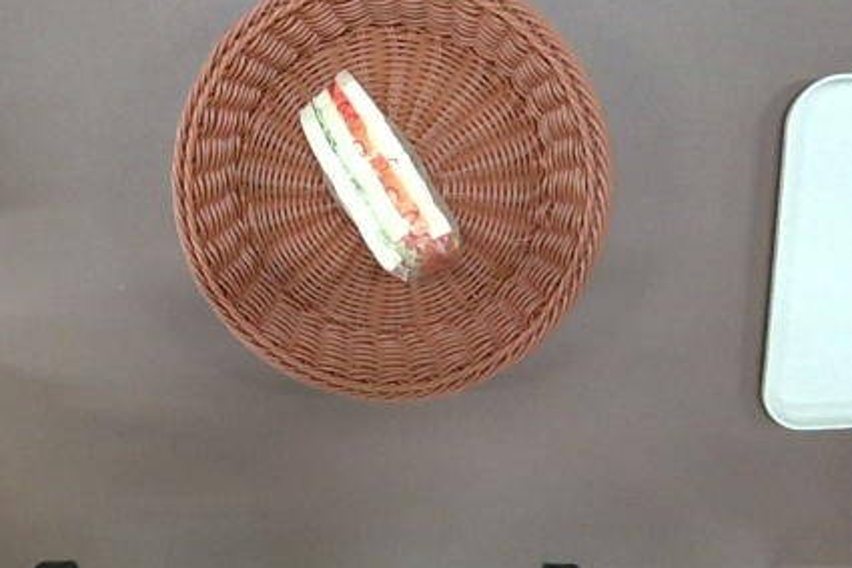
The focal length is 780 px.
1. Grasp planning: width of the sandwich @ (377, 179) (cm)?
About 5.0 centimeters, judging by the image.
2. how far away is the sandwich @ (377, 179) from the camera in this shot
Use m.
0.473 meters, roughly.
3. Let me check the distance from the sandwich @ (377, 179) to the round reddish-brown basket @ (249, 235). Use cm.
Close to 14.0 centimeters.
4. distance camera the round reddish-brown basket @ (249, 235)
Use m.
Approximately 0.575 meters.
